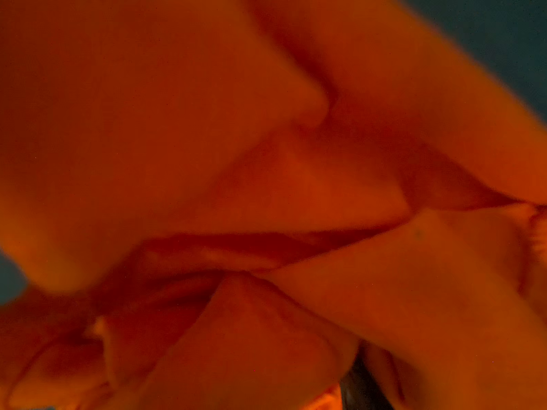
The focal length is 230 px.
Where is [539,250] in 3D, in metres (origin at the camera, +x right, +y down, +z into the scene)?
(0.088, 0.014, 0.070)

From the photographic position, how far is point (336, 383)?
6.8cm

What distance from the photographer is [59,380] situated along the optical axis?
0.269ft

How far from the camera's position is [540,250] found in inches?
2.77

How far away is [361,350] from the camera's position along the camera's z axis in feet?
0.238

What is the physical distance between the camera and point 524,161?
6.5 centimetres

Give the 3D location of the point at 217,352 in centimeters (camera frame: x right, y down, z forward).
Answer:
(-1.6, 4.1, 6.8)

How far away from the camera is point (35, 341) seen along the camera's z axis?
0.087 m

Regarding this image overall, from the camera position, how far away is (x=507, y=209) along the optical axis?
71 millimetres

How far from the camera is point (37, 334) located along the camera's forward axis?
0.285 feet

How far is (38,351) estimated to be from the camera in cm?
8.6
